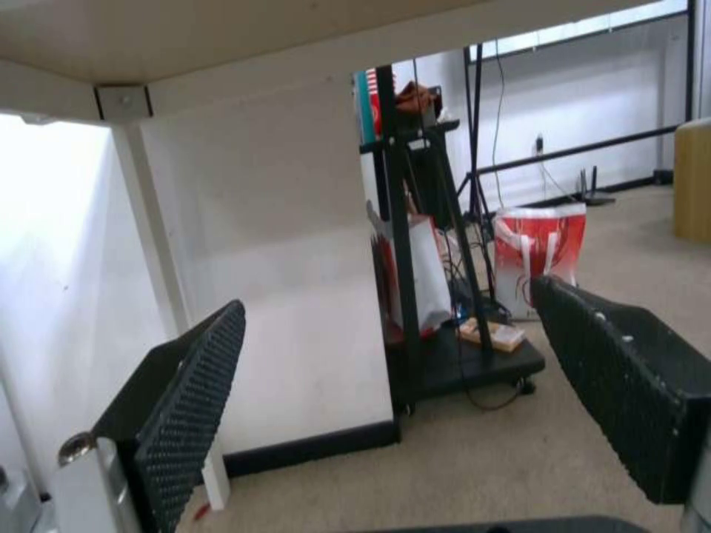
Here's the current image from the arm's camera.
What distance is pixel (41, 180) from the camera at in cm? 79.6
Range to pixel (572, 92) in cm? 286.8
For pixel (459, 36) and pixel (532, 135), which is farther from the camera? pixel (532, 135)
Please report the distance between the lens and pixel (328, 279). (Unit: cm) 85.9
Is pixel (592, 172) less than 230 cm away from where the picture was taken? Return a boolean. false
